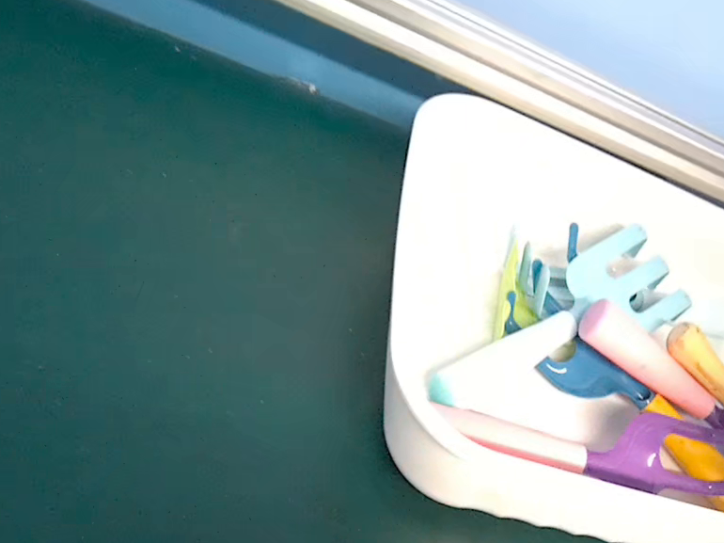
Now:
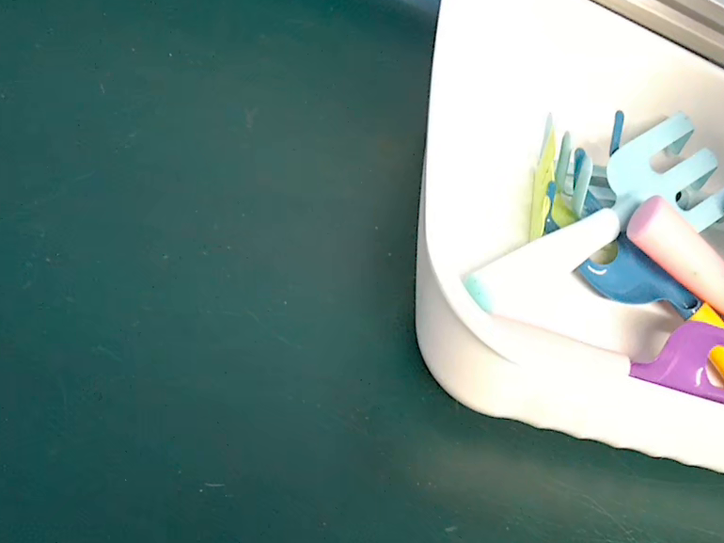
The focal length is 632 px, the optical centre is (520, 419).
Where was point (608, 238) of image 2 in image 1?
[566, 338]
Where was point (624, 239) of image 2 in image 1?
[579, 338]
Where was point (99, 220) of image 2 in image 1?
[89, 328]
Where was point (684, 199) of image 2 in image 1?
[638, 301]
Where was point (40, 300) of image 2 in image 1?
[30, 404]
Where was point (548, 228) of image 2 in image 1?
[510, 328]
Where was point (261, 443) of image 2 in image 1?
[233, 536]
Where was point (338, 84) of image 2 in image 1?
[318, 197]
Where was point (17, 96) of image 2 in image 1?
[20, 216]
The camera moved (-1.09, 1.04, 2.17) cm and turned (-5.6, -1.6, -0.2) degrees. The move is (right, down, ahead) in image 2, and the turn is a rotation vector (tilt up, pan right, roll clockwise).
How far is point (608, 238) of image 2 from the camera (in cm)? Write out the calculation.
Same point in image 1: (566, 338)
Lens distortion: small, but non-square pixels can throw off triangulation
Depth by eye ≈ 33.9 cm
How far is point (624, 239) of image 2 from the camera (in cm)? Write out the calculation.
Same point in image 1: (579, 338)
Lens distortion: small, but non-square pixels can throw off triangulation
Depth by eye ≈ 34.2 cm
